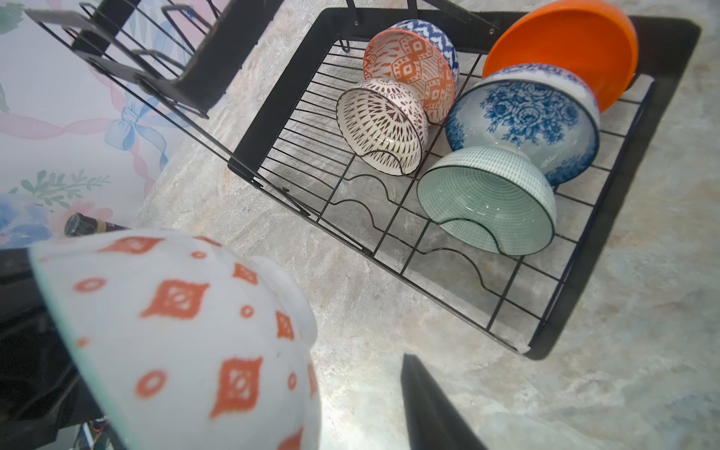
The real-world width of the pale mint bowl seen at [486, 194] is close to 111 mm.
